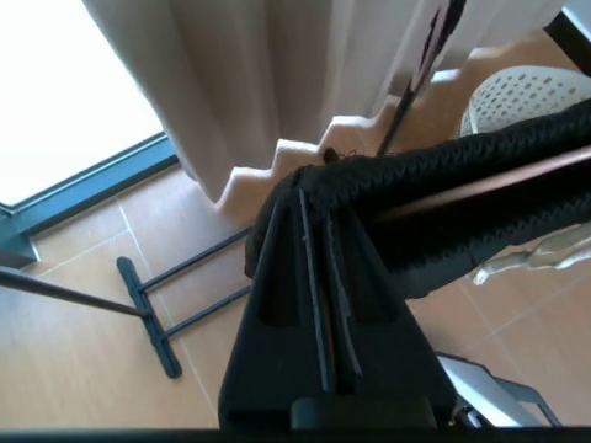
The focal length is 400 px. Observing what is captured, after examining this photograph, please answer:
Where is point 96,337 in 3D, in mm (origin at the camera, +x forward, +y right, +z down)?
(1183, -604, 354)

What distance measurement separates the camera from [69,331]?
1.189m

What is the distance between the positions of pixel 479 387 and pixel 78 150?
1.259 meters

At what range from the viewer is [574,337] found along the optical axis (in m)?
1.175

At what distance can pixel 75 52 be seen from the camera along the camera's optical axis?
2.896 ft

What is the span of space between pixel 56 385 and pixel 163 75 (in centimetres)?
98.2

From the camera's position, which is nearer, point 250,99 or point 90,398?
point 250,99

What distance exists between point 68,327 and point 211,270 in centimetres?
47.2

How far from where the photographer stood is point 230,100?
89.6 centimetres

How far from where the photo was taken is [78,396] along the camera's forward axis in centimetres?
113.1

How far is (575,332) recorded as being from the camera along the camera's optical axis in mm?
1179

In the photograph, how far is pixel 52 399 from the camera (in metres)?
1.129

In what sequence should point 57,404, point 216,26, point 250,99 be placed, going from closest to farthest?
point 216,26 → point 250,99 → point 57,404

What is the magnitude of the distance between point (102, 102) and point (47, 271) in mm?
576

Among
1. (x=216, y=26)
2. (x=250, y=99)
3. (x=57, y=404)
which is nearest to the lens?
(x=216, y=26)

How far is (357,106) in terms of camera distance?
119.0cm

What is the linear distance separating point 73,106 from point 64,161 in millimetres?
242

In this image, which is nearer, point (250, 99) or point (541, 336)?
point (250, 99)

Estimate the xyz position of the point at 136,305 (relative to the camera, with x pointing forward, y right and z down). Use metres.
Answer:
(1.184, -0.482, 0.255)

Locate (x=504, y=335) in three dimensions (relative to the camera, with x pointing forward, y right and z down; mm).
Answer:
(1179, 610, 334)

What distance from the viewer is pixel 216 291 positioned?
47.77 inches

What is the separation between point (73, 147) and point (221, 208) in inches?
18.61

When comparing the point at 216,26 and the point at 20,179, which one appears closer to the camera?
the point at 216,26
